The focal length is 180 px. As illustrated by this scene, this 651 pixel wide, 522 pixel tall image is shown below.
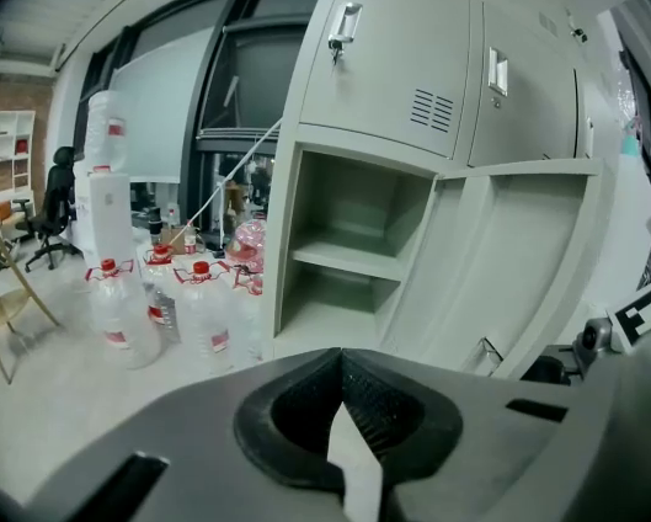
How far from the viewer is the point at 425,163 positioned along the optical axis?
0.827ft

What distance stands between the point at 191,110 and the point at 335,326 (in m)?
1.46

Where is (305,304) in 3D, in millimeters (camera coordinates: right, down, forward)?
(-63, 139, 582)

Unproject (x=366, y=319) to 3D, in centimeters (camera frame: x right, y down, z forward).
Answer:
(12.6, 18.4, 55.9)

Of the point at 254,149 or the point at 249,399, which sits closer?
the point at 249,399

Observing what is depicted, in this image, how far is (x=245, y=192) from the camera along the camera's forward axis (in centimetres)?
127.2

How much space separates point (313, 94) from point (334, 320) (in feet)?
1.76

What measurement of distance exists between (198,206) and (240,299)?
96.1cm

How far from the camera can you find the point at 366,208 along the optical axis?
673 millimetres

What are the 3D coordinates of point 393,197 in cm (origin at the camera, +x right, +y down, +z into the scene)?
(24.7, -23.5, 63.6)

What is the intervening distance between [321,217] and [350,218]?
0.11 metres

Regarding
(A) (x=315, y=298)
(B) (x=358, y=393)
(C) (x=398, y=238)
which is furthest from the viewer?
(A) (x=315, y=298)

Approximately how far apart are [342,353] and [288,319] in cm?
43.6

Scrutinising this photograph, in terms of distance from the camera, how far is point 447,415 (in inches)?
1.53

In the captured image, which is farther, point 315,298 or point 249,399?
point 315,298

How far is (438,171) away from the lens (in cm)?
25.3

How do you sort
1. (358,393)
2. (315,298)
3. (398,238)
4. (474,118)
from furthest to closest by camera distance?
(315,298)
(398,238)
(474,118)
(358,393)

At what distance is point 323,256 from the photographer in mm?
403

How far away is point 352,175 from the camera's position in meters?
0.64

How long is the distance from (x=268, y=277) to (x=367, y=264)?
21.2 cm

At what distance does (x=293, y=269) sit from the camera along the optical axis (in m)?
0.56

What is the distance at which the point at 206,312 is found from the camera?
655 millimetres

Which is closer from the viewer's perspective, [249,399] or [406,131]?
[249,399]
